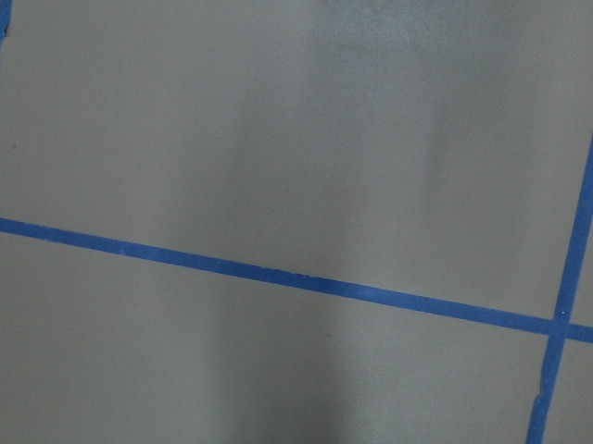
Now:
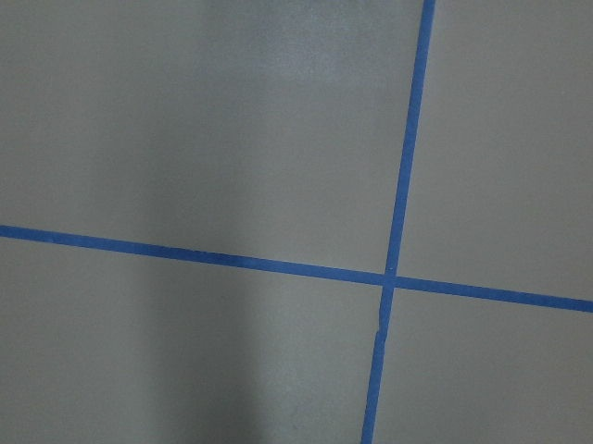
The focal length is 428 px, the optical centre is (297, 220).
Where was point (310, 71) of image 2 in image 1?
[462, 37]
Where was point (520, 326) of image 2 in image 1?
out of view
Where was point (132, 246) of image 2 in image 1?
[217, 263]
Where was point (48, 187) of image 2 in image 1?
[120, 186]
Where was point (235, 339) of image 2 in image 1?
[343, 390]
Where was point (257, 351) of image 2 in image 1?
[370, 408]
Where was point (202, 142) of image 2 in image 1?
[310, 134]
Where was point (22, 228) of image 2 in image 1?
[89, 235]
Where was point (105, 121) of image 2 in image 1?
[189, 105]
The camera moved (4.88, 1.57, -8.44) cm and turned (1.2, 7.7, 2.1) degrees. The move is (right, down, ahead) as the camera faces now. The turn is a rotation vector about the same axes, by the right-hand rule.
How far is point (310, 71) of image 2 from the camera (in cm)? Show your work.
Match in image 1: (462, 37)
Lens distortion: small
Corrected for the turn = (462, 37) rotated by (-1.2, -7.7, -2.1) degrees = (392, 50)
Disparity in x = 392 − 310 = 82 px
Pixels from centre = 392 − 297 = 95 px
Depth = (focal length × move right − pixels from centre × move ahead) / disparity = (428 × 4.88 − 95 × (-8.44)) / 82 = (2088.64 − (-801.8)) / 82 = 2890.44 / 82 = 35.2 cm
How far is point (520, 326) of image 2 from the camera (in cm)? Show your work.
Match in image 1: out of view, so can't triangulate
Depth by eye ≈ 37.0 cm
